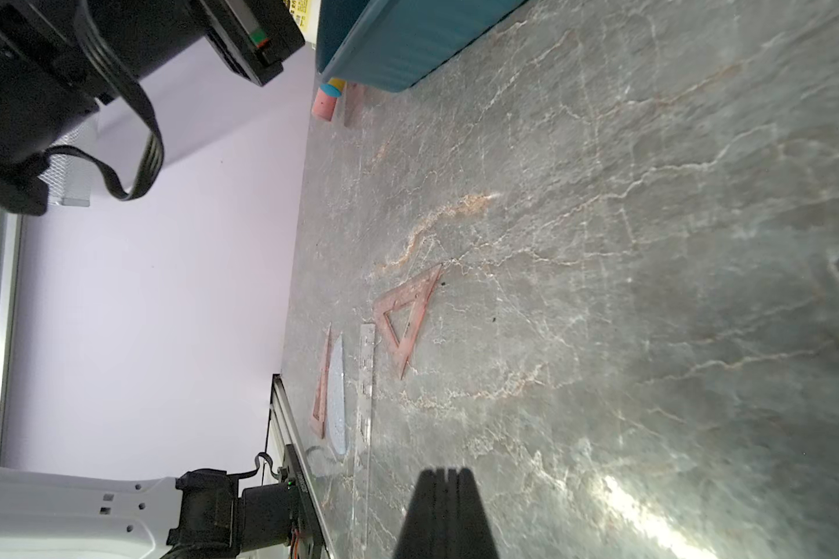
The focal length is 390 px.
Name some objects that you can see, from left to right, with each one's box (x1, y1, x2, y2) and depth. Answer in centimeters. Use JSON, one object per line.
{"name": "pink triangle ruler", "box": [310, 325, 332, 439], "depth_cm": 45.3}
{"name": "pink triangle ruler", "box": [373, 264, 442, 379], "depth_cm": 26.1}

